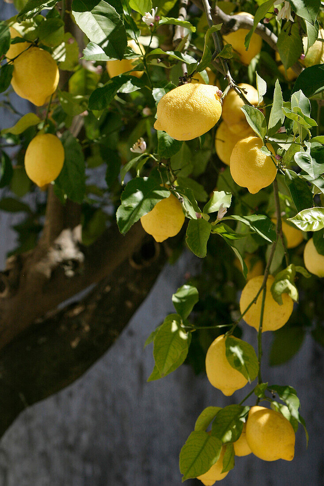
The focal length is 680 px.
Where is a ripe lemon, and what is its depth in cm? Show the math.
Location: (188, 111)
Edges: (154, 127), (219, 96)
Size in pixels = √((219 − 154)² + (127 − 96)²) = 72 px
True size ≈ 8.5 cm
Distance = focal length × true size / size in pixels = 680 × 8.5 / 72 = 80.3 cm
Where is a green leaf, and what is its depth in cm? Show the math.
Location: (71, 171)
Edges: (71, 135), (71, 200)
Size in pixels = 200 − 135 = 65 px
True size ≈ 11.3 cm
Distance = focal length × true size / size in pixels = 680 × 11.3 / 65 = 118.2 cm
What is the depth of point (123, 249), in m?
1.56
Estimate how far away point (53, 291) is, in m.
1.54
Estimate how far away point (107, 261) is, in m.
1.57
